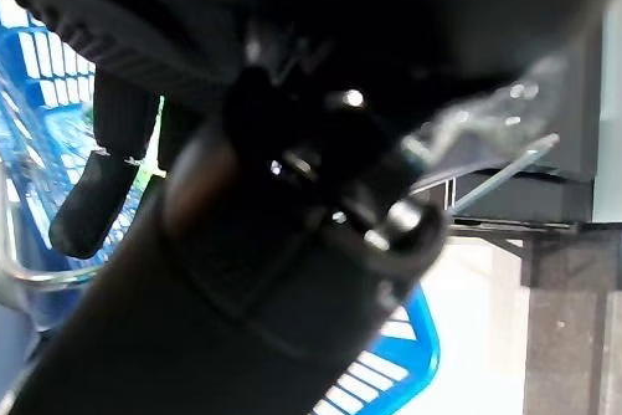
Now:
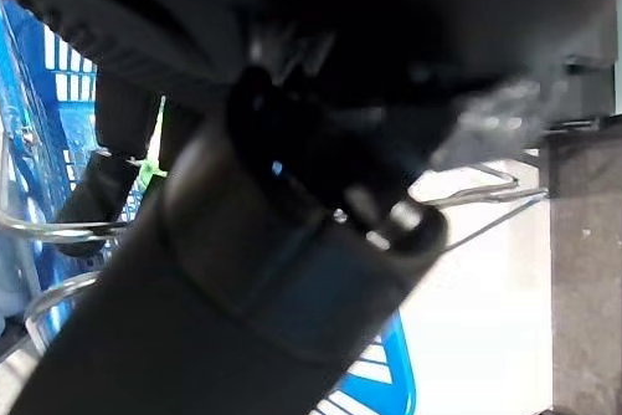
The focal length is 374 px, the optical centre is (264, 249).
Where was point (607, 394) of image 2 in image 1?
out of view
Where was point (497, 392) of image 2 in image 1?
out of view
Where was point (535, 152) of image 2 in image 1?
[520, 243]
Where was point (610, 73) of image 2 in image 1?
[589, 186]
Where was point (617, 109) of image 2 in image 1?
[594, 218]
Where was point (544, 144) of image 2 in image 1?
[528, 237]
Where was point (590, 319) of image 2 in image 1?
[558, 409]
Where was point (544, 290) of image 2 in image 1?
[518, 373]
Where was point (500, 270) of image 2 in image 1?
[478, 348]
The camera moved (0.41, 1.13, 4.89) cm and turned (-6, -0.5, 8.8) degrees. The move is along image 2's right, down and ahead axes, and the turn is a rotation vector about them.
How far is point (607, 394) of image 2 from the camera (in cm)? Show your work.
Same point in image 1: out of view, so can't triangulate
Depth ≈ 72.4 cm
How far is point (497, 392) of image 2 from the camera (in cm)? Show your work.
Same point in image 1: out of view, so can't triangulate
Depth ≈ 76.6 cm
